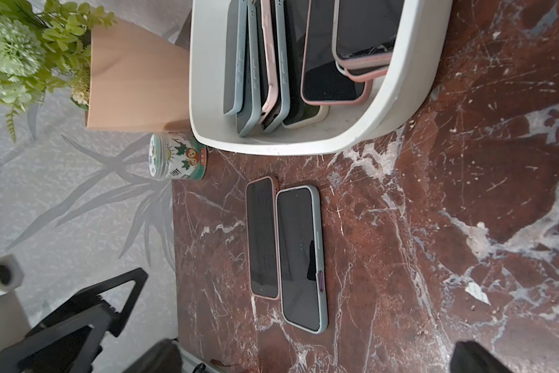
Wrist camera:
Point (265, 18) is 3.6 cm above the work surface.
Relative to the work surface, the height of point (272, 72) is 3.8 cm.
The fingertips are 15.2 cm off the work surface.
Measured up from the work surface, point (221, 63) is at 4.2 cm.
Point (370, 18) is 4.3 cm above the work surface.
